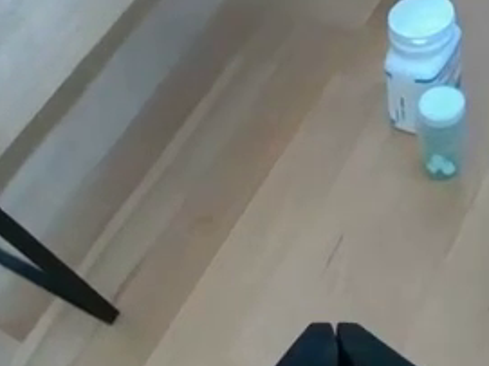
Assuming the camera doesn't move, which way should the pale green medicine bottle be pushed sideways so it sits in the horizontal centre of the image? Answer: left
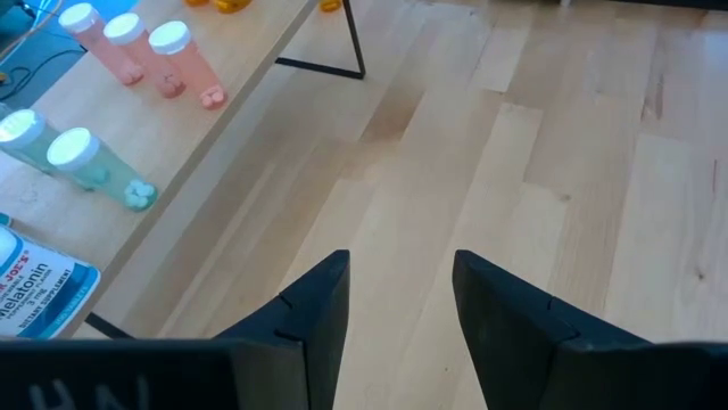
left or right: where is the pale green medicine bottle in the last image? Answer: left
